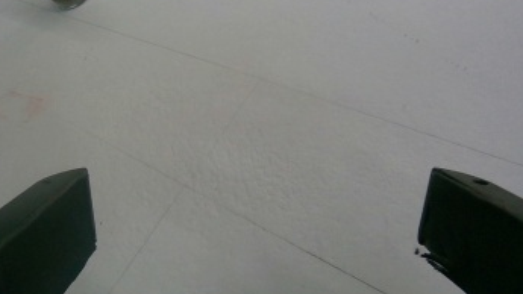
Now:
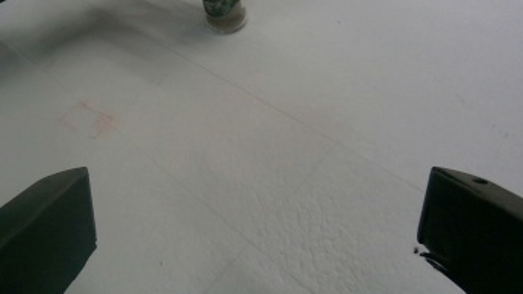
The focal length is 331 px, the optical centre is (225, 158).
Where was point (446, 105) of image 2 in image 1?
[361, 23]
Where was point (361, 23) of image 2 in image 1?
out of view
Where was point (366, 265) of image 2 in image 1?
[296, 184]
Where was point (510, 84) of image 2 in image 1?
out of view
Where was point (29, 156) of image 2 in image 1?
out of view
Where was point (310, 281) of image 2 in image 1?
[244, 209]
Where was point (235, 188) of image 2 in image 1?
[167, 140]
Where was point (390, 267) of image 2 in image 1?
[319, 181]
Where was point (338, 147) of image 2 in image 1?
[262, 82]
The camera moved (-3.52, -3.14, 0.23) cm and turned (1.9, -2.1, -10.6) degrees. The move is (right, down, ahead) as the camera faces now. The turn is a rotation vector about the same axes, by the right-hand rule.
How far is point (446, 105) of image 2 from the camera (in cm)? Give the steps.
Match in image 1: (361, 23)
Lens distortion: small
With the camera's turn undone = (361, 23) rotated by (-1.9, 2.1, 10.6) degrees = (395, 62)
Parallax in x = 395 - 446 = -51 px
Pixels from centre = 395 - 225 = 170 px
Depth = (focal length · move right - pixels from centre · move ahead) / parallax = (331 · (-3.52) - 170 · 0.23) / (-51) = (-1165.12 - 39.1) / (-51) = -1204.22 / (-51) = 23.6 cm
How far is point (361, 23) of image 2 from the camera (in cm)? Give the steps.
Match in image 1: out of view, so can't triangulate
Depth by eye ≈ 29.4 cm
